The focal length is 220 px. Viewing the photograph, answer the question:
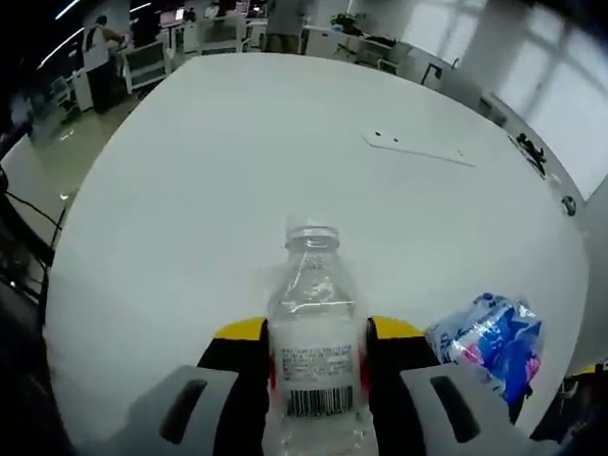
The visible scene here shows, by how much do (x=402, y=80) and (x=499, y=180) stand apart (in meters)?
0.558

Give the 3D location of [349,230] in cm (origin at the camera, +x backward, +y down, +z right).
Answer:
(-21.8, 0.3, 4.7)

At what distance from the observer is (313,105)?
0.362 meters

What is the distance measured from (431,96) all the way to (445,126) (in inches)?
11.88

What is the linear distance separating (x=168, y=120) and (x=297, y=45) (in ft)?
8.370

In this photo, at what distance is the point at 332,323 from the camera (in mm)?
86

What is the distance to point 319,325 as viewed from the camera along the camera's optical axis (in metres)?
0.086

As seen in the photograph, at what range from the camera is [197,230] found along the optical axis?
7.63 inches

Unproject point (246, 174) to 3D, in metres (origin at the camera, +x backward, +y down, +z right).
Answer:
(-0.241, -0.062, -0.067)

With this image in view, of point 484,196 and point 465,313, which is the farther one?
point 484,196

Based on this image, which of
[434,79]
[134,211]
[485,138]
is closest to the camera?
[134,211]

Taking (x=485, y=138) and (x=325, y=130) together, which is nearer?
(x=325, y=130)

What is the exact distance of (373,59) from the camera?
7.568 ft

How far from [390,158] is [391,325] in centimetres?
27.4

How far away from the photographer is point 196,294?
0.530 ft

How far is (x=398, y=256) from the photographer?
0.209 metres

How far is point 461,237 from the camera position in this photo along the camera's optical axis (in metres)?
0.237
